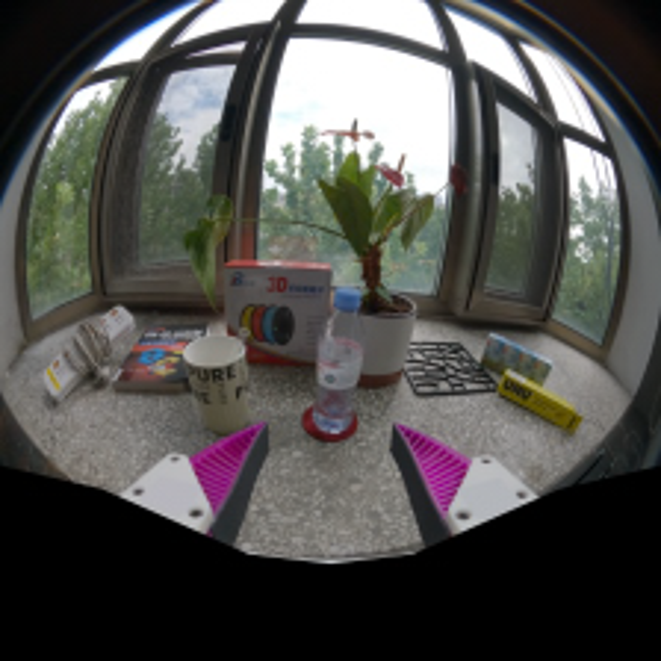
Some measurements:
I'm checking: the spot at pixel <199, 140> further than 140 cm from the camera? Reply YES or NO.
NO.
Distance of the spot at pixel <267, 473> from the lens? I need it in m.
0.295 m.
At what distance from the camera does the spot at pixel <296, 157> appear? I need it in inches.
25.9 in.
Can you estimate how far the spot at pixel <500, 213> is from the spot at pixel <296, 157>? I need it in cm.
76.0 cm.
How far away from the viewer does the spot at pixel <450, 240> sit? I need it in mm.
788 mm.
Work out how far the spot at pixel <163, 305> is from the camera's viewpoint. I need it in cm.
72.7 cm.
